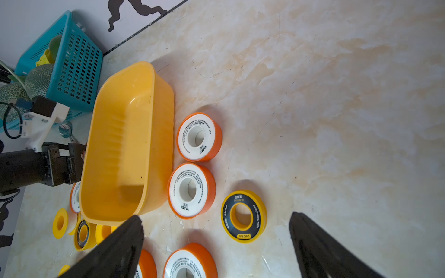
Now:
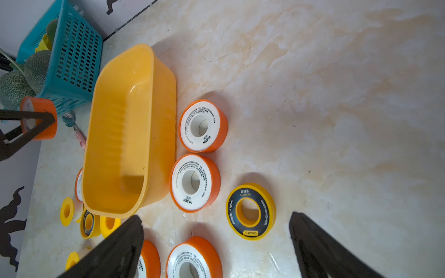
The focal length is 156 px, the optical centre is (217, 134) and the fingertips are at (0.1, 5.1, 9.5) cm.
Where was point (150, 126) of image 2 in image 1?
[150, 137]
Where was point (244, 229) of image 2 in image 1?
[238, 233]
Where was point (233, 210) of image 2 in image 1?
[228, 215]
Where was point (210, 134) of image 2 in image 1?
[206, 144]
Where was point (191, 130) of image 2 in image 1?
[188, 141]
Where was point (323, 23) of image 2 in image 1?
[304, 47]
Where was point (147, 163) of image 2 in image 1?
[146, 171]
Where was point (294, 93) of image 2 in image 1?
[281, 108]
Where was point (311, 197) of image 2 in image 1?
[298, 201]
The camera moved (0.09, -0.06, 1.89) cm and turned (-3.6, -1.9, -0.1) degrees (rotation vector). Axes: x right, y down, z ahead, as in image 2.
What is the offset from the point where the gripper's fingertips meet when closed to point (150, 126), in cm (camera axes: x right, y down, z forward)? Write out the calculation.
Same point in image 1: (150, 137)
Lens distortion: small
Without the rotation = (150, 137) rotated by (3.6, 1.9, 0.1) degrees = (156, 127)
Parallax in x = 156 - 150 = 6 px, too small to triangulate
Depth: about 21.6 cm
Right of the camera = (x - centre x) * depth / focal length = (150 - 217) * 21.6 / 156 = -9.3 cm
Down from the camera = (y - centre y) * depth / focal length = (126 - 134) * 21.6 / 156 = -1.1 cm
Offset = (right, down, depth) - fingertips = (-9.3, -1.1, 21.6) - (0.1, 5.1, 9.5) = (-9.4, -6.2, 12.1) cm
Between the fingers? no
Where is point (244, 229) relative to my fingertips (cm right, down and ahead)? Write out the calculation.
Same point in image 1: (238, 233)
Lens distortion: small
Without the rotation = (238, 233) rotated by (3.6, 1.9, 0.1) degrees = (242, 220)
Parallax in y = 220 - 229 = -9 px, too small to triangulate
Depth: about 17.8 cm
Right of the camera: about 3.0 cm
Down from the camera: about 10.2 cm
Offset = (right, down, depth) - fingertips = (3.0, 10.2, 17.8) - (0.1, 5.1, 9.5) = (2.9, 5.1, 8.3) cm
Between the fingers? no
